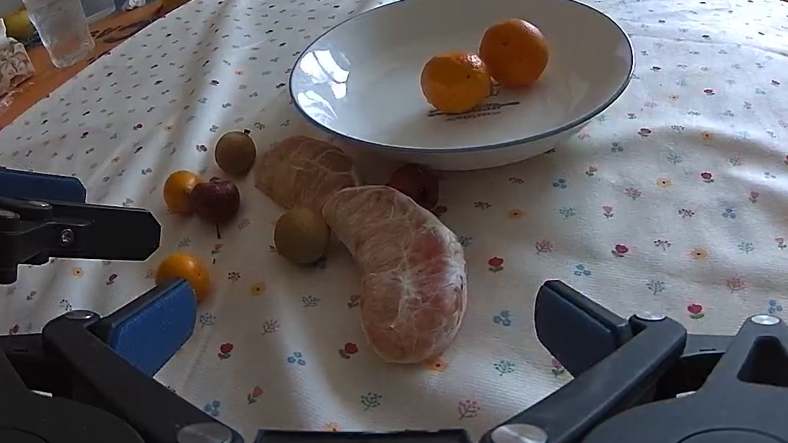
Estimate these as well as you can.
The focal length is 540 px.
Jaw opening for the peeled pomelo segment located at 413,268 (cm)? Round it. Roughly 4 centimetres.
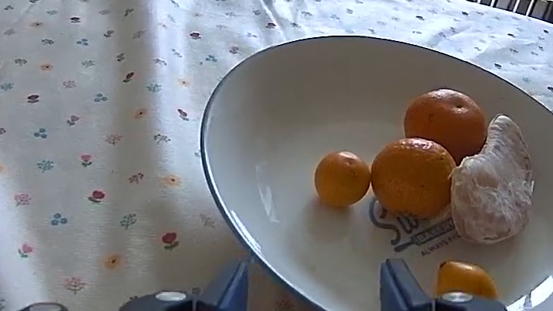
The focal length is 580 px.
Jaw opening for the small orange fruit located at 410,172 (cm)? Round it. Roughly 4 centimetres.
